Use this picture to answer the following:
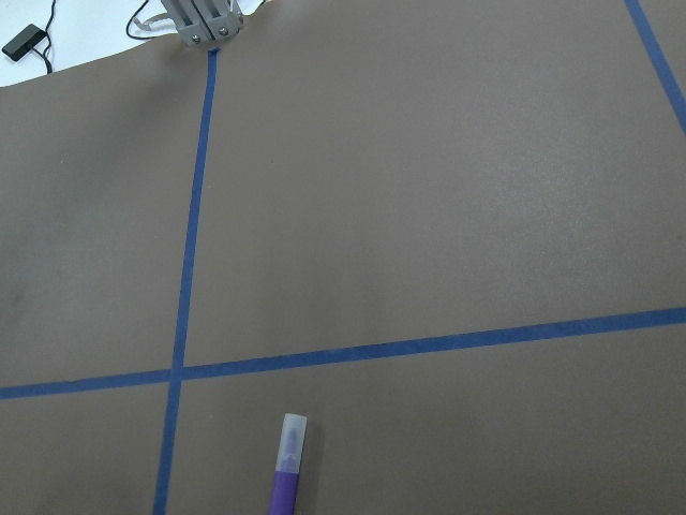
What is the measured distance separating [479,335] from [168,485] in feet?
0.776

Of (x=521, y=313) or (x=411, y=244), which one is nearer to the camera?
(x=521, y=313)

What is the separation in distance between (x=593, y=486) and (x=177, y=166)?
422 mm

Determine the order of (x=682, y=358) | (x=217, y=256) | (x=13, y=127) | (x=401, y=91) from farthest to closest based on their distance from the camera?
(x=13, y=127) → (x=401, y=91) → (x=217, y=256) → (x=682, y=358)

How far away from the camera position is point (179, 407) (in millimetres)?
365

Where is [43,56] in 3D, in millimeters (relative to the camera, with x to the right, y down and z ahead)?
(-513, -341, 842)

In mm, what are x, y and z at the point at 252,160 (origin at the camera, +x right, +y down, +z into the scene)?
(-84, -88, 456)

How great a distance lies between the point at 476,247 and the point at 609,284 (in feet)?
0.290

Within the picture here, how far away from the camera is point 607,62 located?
398 millimetres

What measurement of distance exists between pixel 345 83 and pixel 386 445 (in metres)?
0.324

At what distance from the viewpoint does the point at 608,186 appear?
35.1cm

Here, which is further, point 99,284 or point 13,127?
point 13,127

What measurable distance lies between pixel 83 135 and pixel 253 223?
263 mm

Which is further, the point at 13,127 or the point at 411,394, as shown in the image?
the point at 13,127

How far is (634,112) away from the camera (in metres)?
0.372

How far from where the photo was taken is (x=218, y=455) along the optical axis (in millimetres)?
341

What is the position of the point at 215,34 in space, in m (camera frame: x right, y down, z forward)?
(-0.140, -0.242, 0.542)

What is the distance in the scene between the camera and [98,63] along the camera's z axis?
598mm

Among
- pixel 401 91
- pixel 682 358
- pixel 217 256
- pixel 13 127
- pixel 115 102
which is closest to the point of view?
pixel 682 358

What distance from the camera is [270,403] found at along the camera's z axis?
0.348m

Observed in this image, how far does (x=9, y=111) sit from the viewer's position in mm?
607

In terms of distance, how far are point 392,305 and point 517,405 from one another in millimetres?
104

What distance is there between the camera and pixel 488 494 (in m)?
0.287
